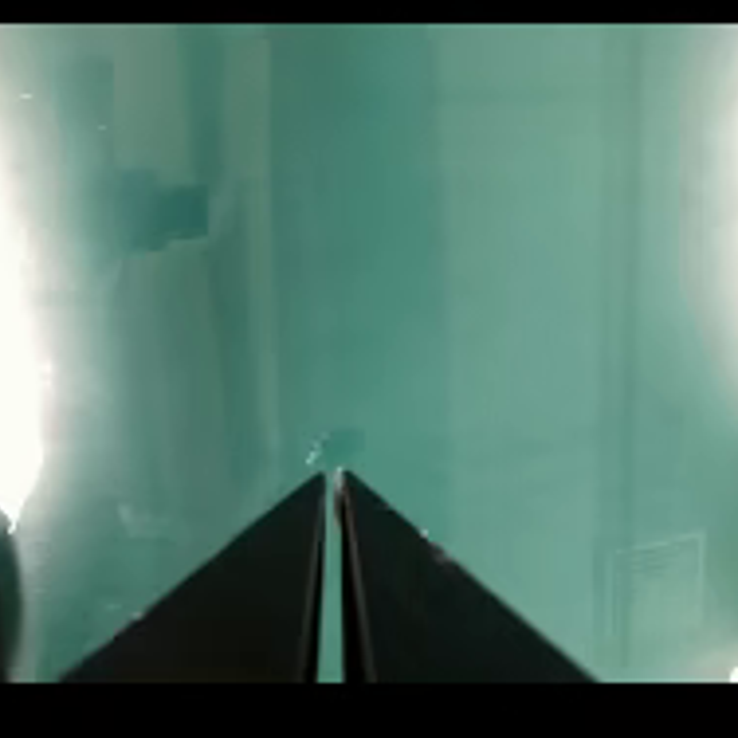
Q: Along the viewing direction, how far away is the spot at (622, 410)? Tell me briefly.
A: The depth of the spot at (622, 410) is 47.7 centimeters.
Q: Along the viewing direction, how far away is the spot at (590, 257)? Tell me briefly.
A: The depth of the spot at (590, 257) is 45.0 centimeters.
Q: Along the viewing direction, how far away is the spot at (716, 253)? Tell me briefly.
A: The depth of the spot at (716, 253) is 45.7 centimeters.
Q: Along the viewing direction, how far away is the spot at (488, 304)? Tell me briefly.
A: The depth of the spot at (488, 304) is 44.5 centimeters.
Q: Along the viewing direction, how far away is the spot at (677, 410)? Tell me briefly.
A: The depth of the spot at (677, 410) is 47.8 centimeters.
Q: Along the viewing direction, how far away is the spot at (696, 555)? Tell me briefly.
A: The depth of the spot at (696, 555) is 50.3 centimeters.
